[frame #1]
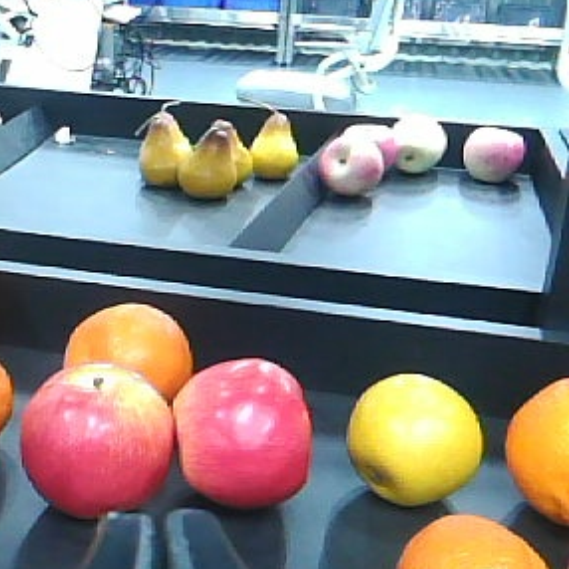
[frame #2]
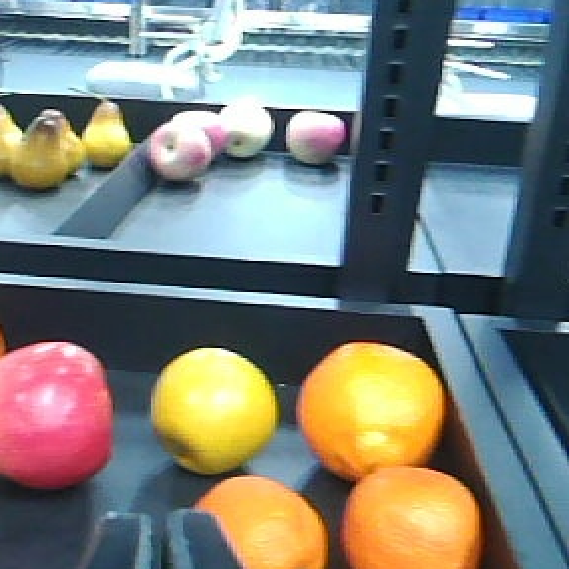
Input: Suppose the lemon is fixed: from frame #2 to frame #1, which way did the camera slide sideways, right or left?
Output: Left.
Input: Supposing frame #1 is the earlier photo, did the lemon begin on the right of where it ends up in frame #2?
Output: Yes.
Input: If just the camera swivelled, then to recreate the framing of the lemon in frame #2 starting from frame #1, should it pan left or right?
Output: Right.
